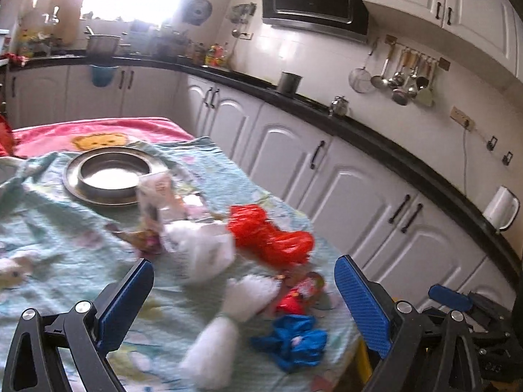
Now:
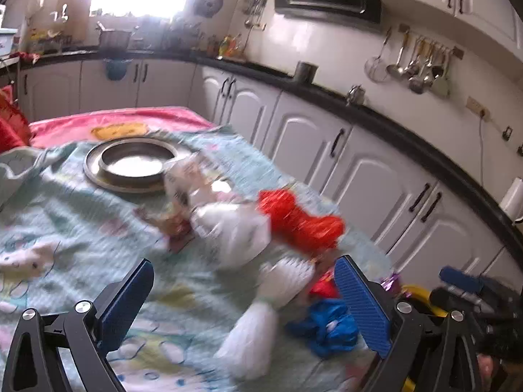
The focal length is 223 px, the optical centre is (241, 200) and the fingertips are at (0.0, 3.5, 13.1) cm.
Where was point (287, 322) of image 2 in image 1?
[252, 336]
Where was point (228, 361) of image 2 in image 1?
[192, 371]
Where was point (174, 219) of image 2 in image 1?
[145, 233]
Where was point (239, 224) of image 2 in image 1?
[201, 242]
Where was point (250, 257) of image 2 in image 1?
[214, 273]
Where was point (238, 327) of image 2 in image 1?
[201, 340]
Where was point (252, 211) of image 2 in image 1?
[216, 229]
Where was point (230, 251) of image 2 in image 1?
[194, 267]
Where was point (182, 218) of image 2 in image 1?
[152, 232]
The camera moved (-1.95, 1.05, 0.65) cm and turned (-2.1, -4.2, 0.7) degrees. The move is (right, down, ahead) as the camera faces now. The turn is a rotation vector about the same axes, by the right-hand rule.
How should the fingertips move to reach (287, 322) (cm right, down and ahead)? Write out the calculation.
Match in image 1: (252, 336)
Lens distortion: too large to triangulate
Depth by eye: about 20.0 cm
Right of the camera: about 4.8 cm
Down from the camera: about 12.5 cm
From the fingertips = (right, down, depth) - fingertips = (4.8, 12.5, 20.0) - (0.0, 3.5, 13.1) = (4.8, 9.0, 6.9) cm
Between the fingers? no
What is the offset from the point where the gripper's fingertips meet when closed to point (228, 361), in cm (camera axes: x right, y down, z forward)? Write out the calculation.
Match in image 1: (192, 371)
Lens distortion: too large to triangulate
Depth by eye: about 14.0 cm
Right of the camera: about -1.0 cm
Down from the camera: about 12.4 cm
From the fingertips = (right, down, depth) - fingertips = (-1.0, 12.4, 14.0) - (0.0, 3.5, 13.1) = (-1.0, 8.9, 0.9) cm
Between the fingers? no
